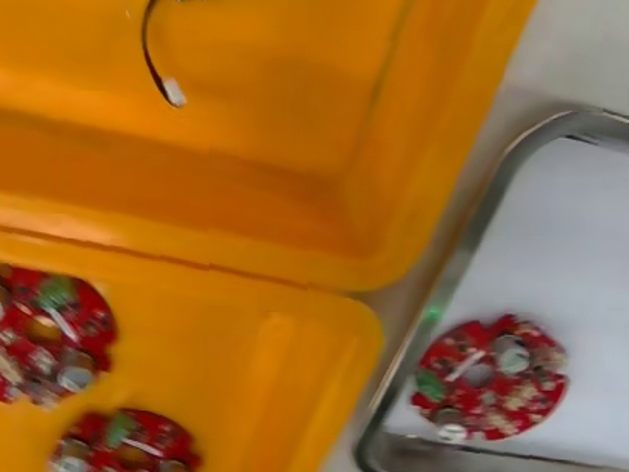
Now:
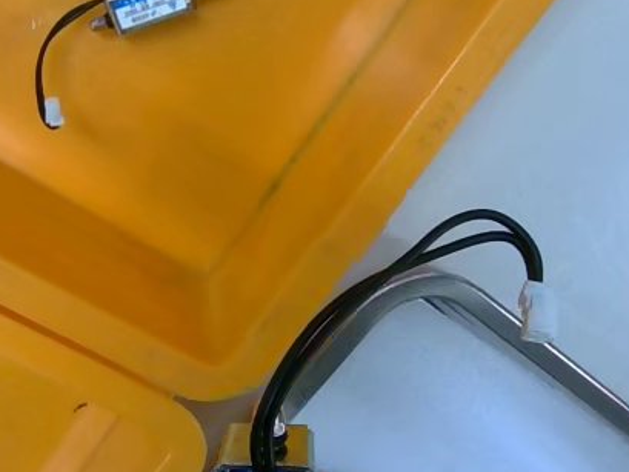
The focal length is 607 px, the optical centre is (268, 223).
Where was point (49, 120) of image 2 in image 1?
[173, 99]
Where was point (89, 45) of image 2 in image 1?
[180, 16]
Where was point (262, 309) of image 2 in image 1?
[399, 206]
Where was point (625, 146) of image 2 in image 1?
out of view
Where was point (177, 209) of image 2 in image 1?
[298, 131]
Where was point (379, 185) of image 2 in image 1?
[478, 68]
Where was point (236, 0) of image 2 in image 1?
out of view
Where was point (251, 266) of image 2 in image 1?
[379, 165]
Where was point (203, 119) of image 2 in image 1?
[298, 44]
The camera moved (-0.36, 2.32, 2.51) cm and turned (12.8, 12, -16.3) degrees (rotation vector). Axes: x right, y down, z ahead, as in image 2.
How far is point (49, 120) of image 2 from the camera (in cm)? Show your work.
In image 1: (173, 99)
Lens distortion: small
Corrected for the turn = (173, 99) rotated by (-12.8, -12, 16.3) degrees = (63, 192)
Disparity in y = 192 - 120 = 72 px
Pixels from centre = 192 - 223 = -31 px
Depth = (focal length * move down - pixels from centre * move ahead) / disparity = (607 * 2.32 - (-31) * 2.51) / 72 = (1408.24 - (-77.81)) / 72 = 1486.05 / 72 = 20.6 cm
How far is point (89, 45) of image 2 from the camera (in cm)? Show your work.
In image 1: (180, 16)
Lens distortion: small
Corrected for the turn = (180, 16) rotated by (-12.8, -12, 16.3) degrees = (98, 118)
Disparity in y = 118 - 45 = 73 px
Pixels from centre = 118 - 223 = -105 px
Depth = (focal length * move down - pixels from centre * move ahead) / disparity = (607 * 2.32 - (-105) * 2.51) / 73 = (1408.24 - (-263.55)) / 73 = 1671.79 / 73 = 22.9 cm
